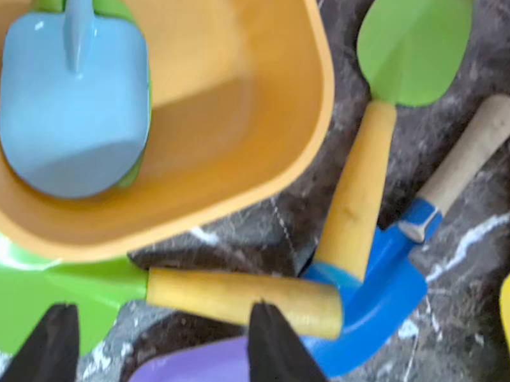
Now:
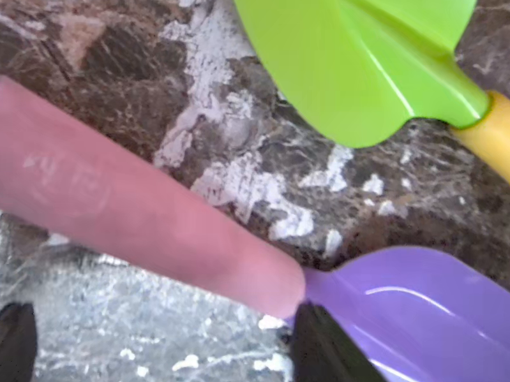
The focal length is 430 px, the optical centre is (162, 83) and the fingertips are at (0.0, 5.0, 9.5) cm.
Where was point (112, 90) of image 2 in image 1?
out of view
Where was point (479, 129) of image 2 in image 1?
[149, 296]
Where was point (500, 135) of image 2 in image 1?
[161, 293]
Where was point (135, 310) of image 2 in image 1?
out of view
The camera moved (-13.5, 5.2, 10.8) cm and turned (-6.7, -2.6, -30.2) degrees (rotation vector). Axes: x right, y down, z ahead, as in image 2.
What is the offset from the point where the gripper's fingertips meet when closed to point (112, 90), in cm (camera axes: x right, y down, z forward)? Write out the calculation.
Match in image 1: out of view, so can't triangulate
Depth: about 12.4 cm
Right of the camera = (x - centre x) * depth / focal length = (112 - 162) * 12.4 / 430 = -1.4 cm
Down from the camera = (y - centre y) * depth / focal length = (90 - 83) * 12.4 / 430 = 0.2 cm
Offset = (right, down, depth) - fingertips = (-1.4, 0.2, 12.4) - (0.0, 5.0, 9.5) = (-1.4, -4.8, 2.9) cm
Between the fingers? no
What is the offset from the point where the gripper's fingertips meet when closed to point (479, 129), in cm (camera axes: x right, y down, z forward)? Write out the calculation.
Match in image 1: (149, 296)
Lens distortion: small
Corrected for the turn = (149, 296) rotated by (6.7, 2.6, 30.2) degrees = (80, 210)
Disparity in x = 80 - 479 = -399 px
Pixels from centre = 80 - 162 = -82 px
Depth = (focal length * move right - pixels from centre * move ahead) / disparity = (430 * (-13.5) - (-82) * 10.8) / (-399) = (-5805 - (-885.6)) / (-399) = -4919.4 / (-399) = 12.3 cm
Right of the camera = (x - centre x) * depth / focal length = (479 - 162) * 12.3 / 430 = 9.1 cm
Down from the camera = (y - centre y) * depth / focal length = (129 - 83) * 12.3 / 430 = 1.3 cm
Offset = (right, down, depth) - fingertips = (9.1, 1.3, 12.3) - (0.0, 5.0, 9.5) = (9.1, -3.7, 2.8) cm
Between the fingers? no
